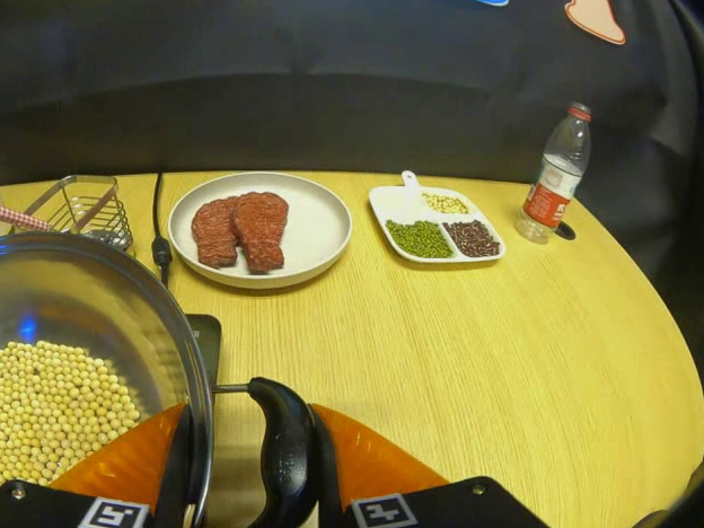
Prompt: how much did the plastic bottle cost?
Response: i can't tell the bottle's price from a photo.

Prompt: What is the distance between the camera and the point at <208, 103>?
Response: 42.4 cm

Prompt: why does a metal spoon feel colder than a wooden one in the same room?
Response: metal conducts heat away from your hand faster than wood does.

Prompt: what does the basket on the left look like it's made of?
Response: metal wire

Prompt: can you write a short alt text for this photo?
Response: a gripper with orange fingers works at a table set with food items, dishes and a bottle.

